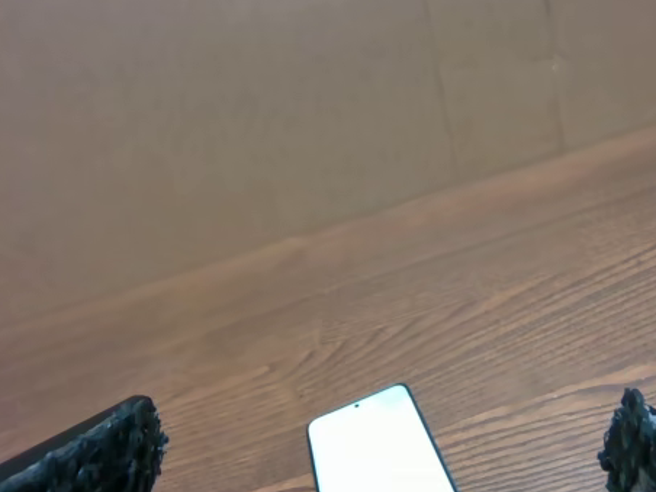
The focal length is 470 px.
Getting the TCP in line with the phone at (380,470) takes 0.6 cm to the left and 16.6 cm down.
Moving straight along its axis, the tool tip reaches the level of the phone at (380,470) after 12.4 cm.
